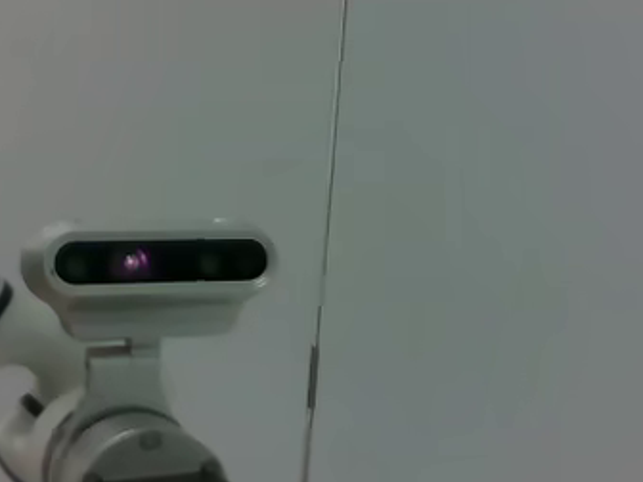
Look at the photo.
(1) What's the range from the camera to the spot at column 249, row 203? (Unit: centimetres) Round it. Just the number.
Solution: 76
(2) I want to know how far the spot at column 471, row 44 is from the spot at column 343, row 117. (Unit: centimetres) Round it. Just the number.
Solution: 10
(3) Is the spot at column 471, row 44 less than 100 centimeters away from where the picture was taken? (yes/no)
Solution: yes
(4) Which is closer to the camera if you compare the spot at column 106, row 21 and the spot at column 113, row 402?
Solution: spot at column 113, row 402
